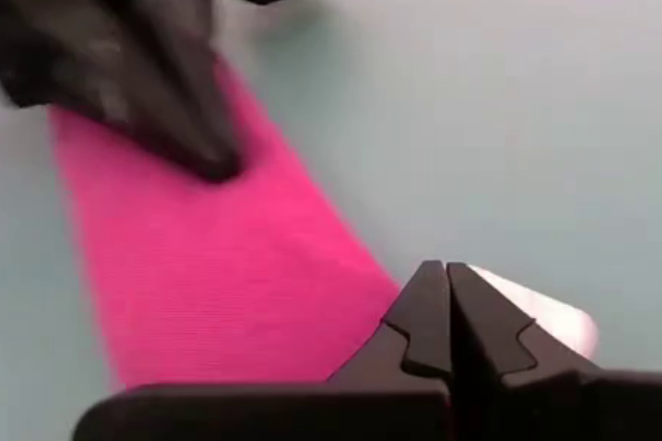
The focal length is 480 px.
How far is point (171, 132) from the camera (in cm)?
14.8
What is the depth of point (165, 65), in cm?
15.3
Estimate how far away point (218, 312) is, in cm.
13.0
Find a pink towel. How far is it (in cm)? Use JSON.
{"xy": [243, 293], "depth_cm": 13.3}
